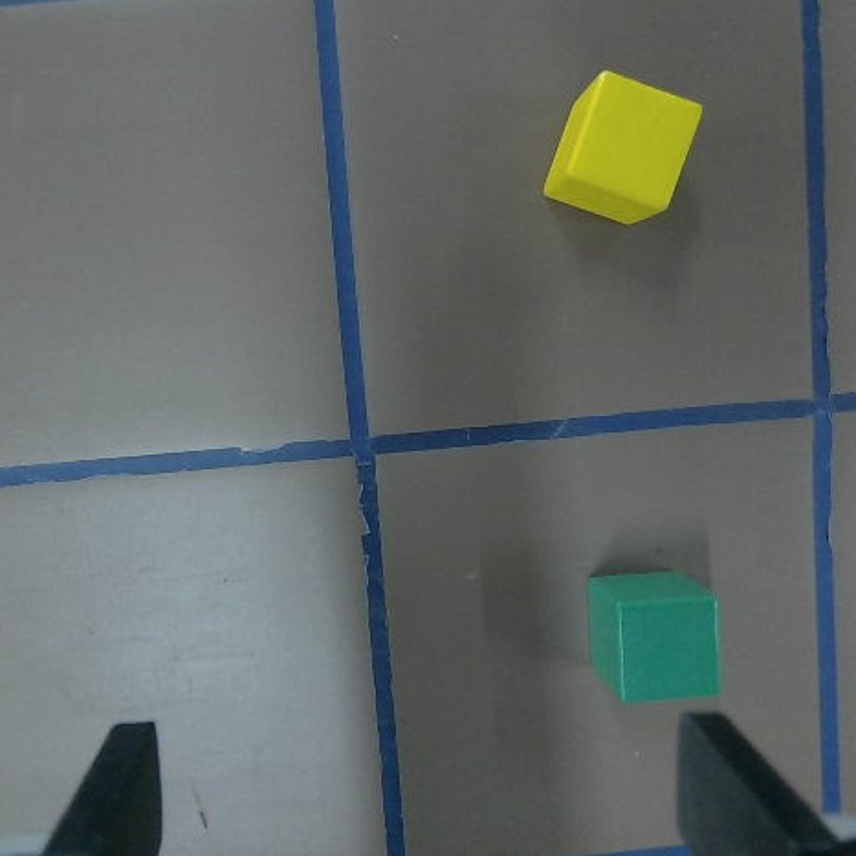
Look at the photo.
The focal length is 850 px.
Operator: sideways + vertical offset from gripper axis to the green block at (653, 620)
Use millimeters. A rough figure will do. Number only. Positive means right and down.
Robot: 131, 59
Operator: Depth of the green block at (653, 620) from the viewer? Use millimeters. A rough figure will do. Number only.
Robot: 402
